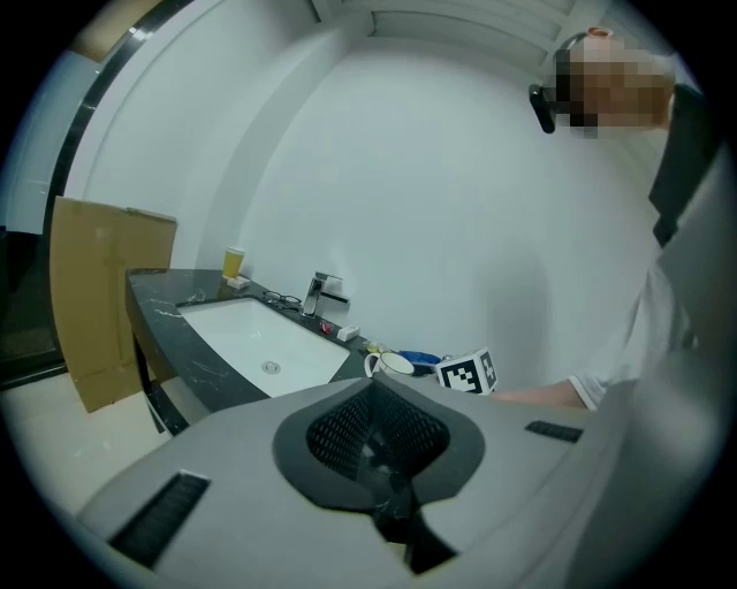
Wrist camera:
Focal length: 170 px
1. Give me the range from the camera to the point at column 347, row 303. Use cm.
64.1 centimetres
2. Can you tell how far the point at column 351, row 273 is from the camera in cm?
65.6 centimetres
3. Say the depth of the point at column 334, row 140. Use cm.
62.5 centimetres
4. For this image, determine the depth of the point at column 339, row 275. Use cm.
66.7 centimetres
